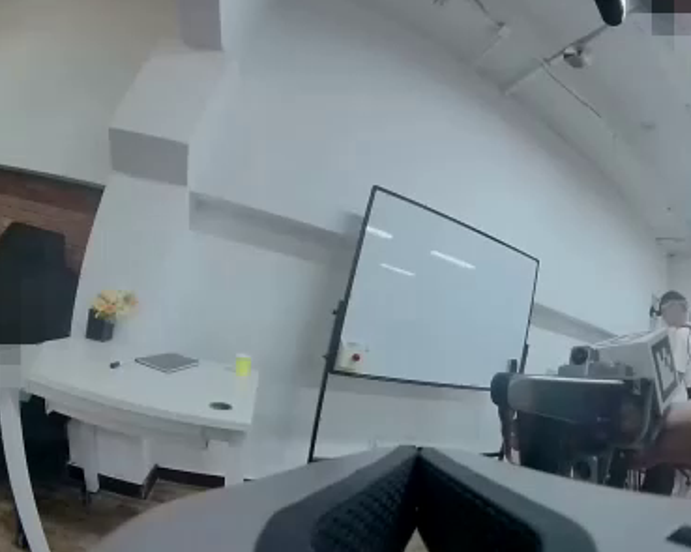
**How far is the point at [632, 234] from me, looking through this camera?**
Roughly 2.359 meters from the viewpoint.

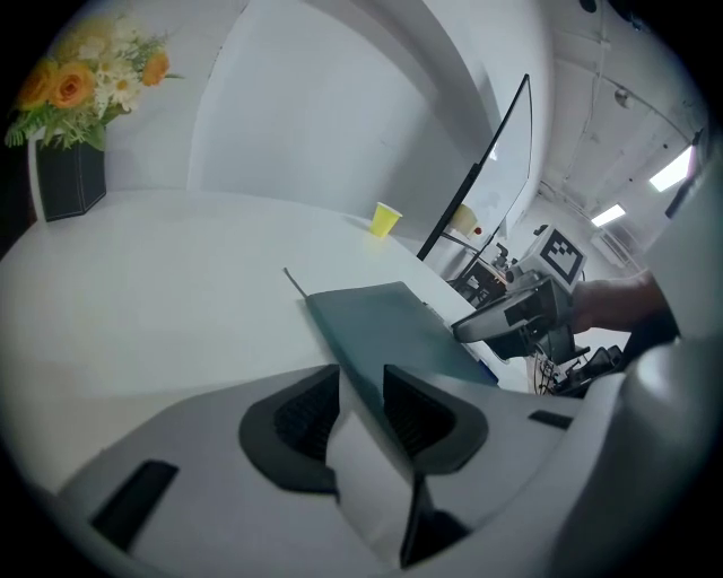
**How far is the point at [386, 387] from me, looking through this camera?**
Roughly 0.089 meters from the viewpoint.

